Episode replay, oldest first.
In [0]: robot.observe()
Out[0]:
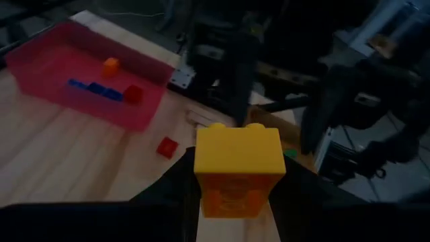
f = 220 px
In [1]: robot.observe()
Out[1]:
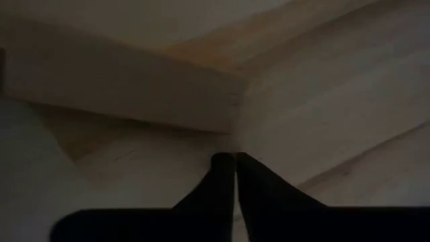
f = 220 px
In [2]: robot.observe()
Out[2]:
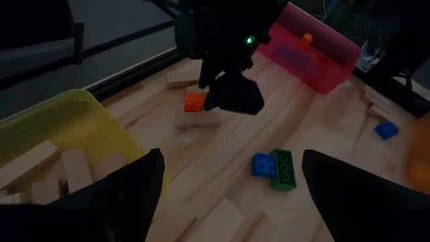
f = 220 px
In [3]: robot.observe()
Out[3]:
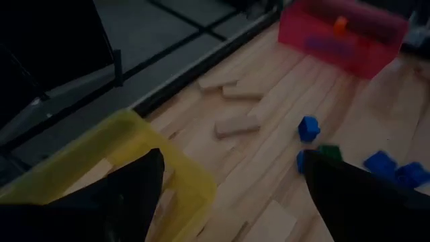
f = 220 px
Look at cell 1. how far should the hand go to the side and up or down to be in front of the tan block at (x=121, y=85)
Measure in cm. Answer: left by 4.4, then up by 4.2
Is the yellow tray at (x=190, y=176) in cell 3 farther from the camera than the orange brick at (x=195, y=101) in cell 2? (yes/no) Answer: No
